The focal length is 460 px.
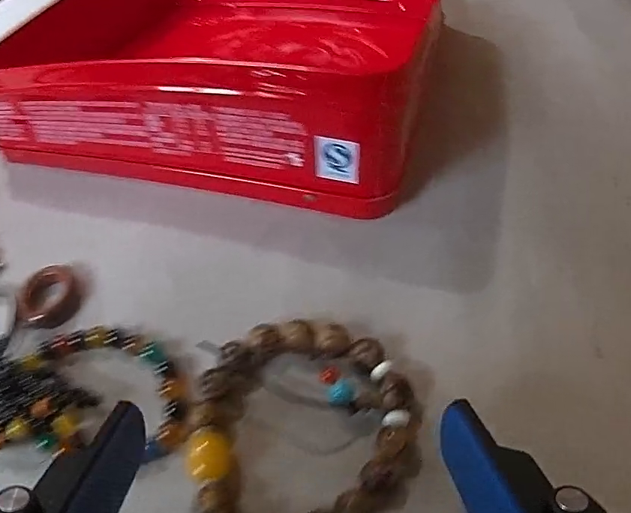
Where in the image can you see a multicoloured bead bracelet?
(112, 338)

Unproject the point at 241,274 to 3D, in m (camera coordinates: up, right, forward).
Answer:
(-0.007, -0.028, 0.172)

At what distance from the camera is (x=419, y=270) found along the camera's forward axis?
17.0 centimetres

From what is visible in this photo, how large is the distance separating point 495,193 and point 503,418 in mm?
104

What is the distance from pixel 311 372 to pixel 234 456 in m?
0.037

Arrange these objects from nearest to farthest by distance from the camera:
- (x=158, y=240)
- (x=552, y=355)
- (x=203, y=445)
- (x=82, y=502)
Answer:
1. (x=82, y=502)
2. (x=203, y=445)
3. (x=552, y=355)
4. (x=158, y=240)

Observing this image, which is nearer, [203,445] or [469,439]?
[469,439]

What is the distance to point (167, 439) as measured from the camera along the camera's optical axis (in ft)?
0.428

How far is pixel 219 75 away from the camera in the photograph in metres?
0.152

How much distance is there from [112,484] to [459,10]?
0.400 meters

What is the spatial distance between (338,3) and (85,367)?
0.315 meters

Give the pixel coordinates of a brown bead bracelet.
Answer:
(313,437)

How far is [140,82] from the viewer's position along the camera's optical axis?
0.163 metres

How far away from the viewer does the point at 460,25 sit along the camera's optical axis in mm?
316

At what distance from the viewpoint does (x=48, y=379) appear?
0.135m

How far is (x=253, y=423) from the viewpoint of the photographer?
13.6 cm

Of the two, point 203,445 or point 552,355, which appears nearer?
point 203,445

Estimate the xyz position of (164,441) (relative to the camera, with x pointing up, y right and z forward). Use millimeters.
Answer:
(-57, -47, 130)

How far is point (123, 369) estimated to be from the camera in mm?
148
